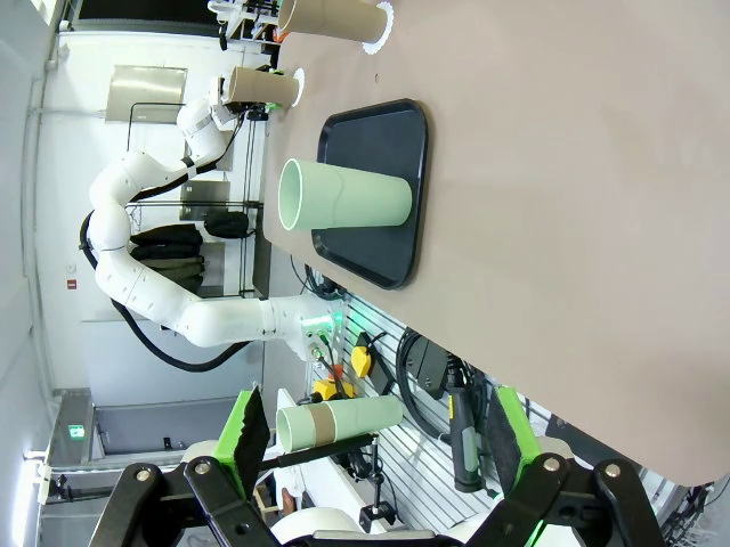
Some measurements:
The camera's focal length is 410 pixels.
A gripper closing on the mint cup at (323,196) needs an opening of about 2.9 inches.
